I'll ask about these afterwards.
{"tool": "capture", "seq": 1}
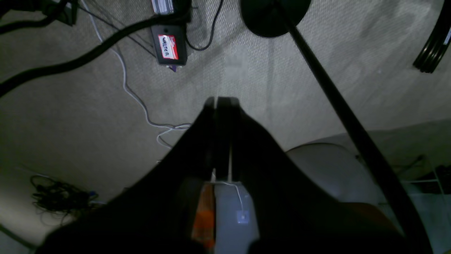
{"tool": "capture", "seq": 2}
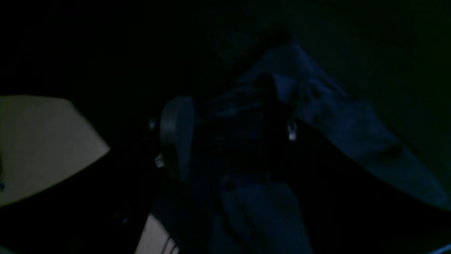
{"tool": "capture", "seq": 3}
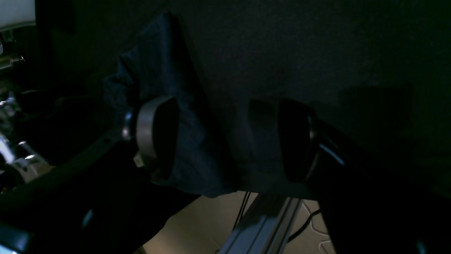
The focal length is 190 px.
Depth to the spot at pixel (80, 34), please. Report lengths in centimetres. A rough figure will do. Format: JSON {"value_cm": 34}
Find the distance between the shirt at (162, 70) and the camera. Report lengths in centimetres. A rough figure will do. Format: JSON {"value_cm": 23}
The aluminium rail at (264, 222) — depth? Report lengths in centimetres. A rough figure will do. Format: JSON {"value_cm": 31}
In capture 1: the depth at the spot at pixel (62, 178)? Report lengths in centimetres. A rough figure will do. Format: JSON {"value_cm": 140}
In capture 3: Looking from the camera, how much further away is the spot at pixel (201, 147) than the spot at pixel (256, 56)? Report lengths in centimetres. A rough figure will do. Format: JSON {"value_cm": 4}
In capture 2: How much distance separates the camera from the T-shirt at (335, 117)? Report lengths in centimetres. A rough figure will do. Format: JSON {"value_cm": 17}
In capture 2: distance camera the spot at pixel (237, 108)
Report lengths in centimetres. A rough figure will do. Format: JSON {"value_cm": 18}
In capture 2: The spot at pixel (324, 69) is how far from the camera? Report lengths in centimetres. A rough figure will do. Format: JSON {"value_cm": 17}
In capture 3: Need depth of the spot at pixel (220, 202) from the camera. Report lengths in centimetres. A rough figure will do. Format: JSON {"value_cm": 154}
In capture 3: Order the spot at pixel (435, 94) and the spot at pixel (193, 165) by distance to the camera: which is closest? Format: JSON {"value": "spot at pixel (435, 94)"}
